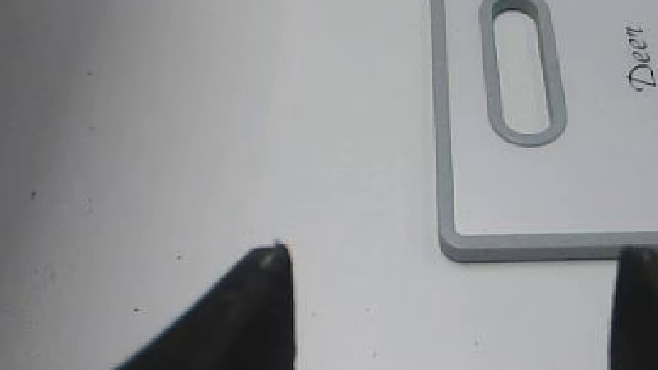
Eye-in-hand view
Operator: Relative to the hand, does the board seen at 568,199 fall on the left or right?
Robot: right
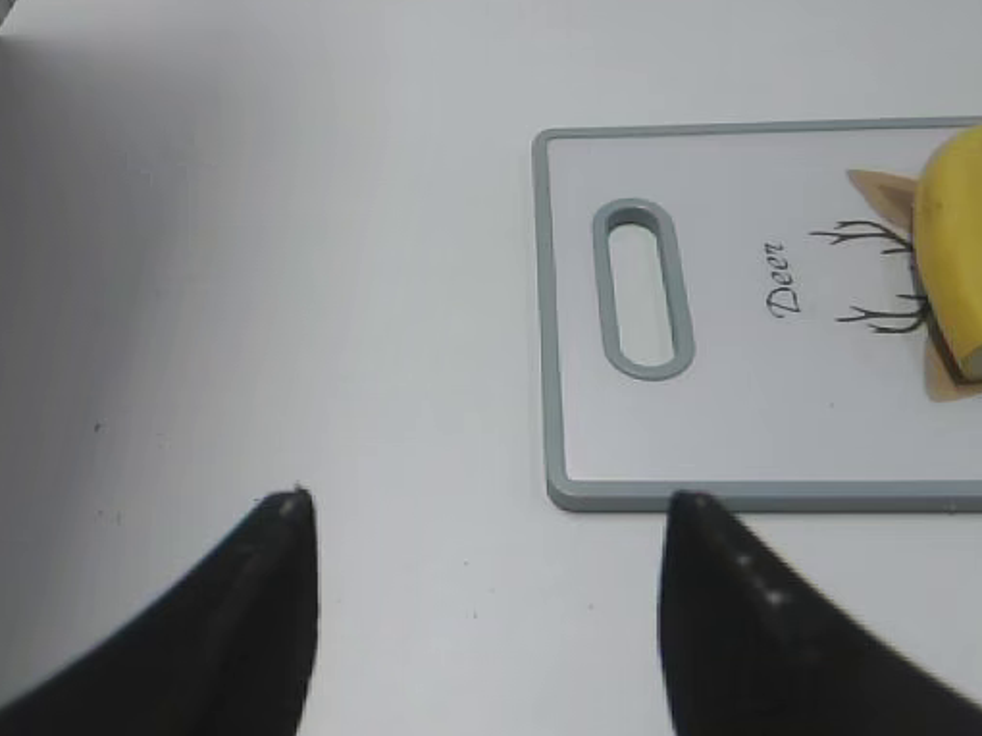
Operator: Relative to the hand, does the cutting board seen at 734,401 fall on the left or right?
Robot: right
